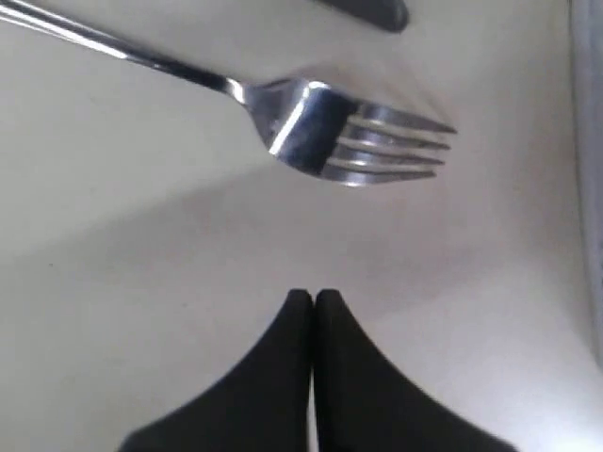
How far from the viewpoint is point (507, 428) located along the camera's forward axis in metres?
0.24

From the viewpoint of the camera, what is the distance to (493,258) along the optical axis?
0.19 m

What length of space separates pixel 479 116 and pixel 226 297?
112mm

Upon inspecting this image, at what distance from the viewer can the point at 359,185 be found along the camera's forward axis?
16.3cm

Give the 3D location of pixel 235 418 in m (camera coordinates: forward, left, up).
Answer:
(0.061, 0.009, -0.028)

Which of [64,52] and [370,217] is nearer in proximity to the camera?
[64,52]

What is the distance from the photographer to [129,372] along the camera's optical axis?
18.5 centimetres

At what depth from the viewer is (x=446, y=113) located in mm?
158

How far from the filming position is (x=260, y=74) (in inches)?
5.62

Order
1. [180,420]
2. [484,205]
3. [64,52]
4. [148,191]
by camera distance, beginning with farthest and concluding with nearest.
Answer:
[484,205]
[148,191]
[64,52]
[180,420]

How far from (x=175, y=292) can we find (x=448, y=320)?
0.374ft

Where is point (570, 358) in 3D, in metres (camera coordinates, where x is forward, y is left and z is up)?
(0.221, -0.127, -0.072)

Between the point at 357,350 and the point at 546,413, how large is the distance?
205 mm

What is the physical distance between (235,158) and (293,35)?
0.04 metres

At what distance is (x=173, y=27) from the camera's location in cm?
13.3

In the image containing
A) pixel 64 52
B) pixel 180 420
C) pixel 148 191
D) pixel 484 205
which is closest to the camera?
pixel 180 420

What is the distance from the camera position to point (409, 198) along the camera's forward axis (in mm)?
170

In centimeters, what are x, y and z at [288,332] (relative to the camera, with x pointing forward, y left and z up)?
(9.1, 0.2, -2.5)

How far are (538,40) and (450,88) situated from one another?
0.103 feet

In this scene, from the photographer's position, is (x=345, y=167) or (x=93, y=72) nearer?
(x=93, y=72)

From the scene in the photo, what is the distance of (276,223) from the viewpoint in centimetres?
16.6

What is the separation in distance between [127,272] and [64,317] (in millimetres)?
29
